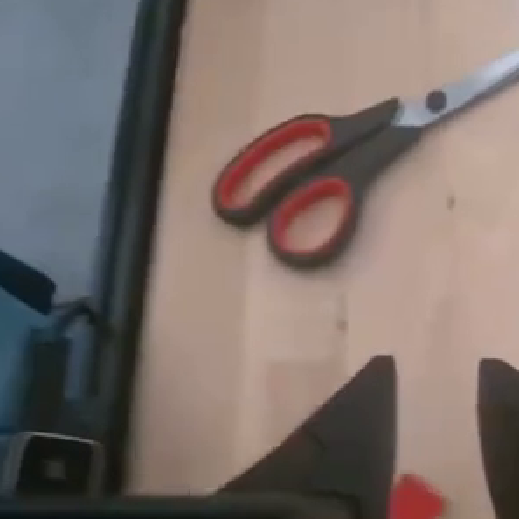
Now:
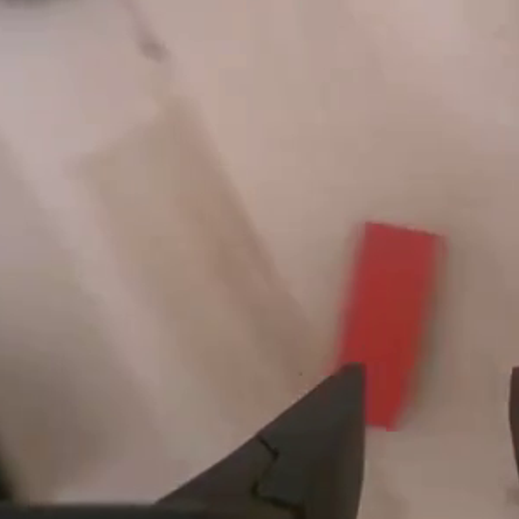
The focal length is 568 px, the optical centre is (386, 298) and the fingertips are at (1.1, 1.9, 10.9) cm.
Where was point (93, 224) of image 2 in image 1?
[261, 394]
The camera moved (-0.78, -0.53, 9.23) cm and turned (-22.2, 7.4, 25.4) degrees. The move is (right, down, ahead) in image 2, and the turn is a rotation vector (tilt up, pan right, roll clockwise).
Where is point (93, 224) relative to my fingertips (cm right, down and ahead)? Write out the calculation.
Match in image 1: (261, 394)
Lens distortion: small
Without the rotation = (261, 394) rotated by (22.2, -7.4, -25.4) degrees = (191, 240)
Disparity in x = 191 - 93 = 98 px
Pixels from centre = 191 - 386 = -195 px
Depth = (focal length * move right - pixels from centre * move ahead) / disparity = (568 * (-0.78) - (-195) * 9.23) / 98 = (-443.04 - (-1799.85)) / 98 = 1356.81 / 98 = 13.8 cm
Right of the camera = (x - centre x) * depth / focal length = (93 - 386) * 13.8 / 568 = -7.1 cm
Down from the camera = (y - centre y) * depth / focal length = (224 - 298) * 13.8 / 568 = -1.8 cm
From the fingertips = (right, down, depth) - fingertips = (-7.1, -1.8, 13.8) - (1.1, 1.9, 10.9) = (-8.2, -3.7, 2.9) cm
Would the fingertips close on that exact spot? no
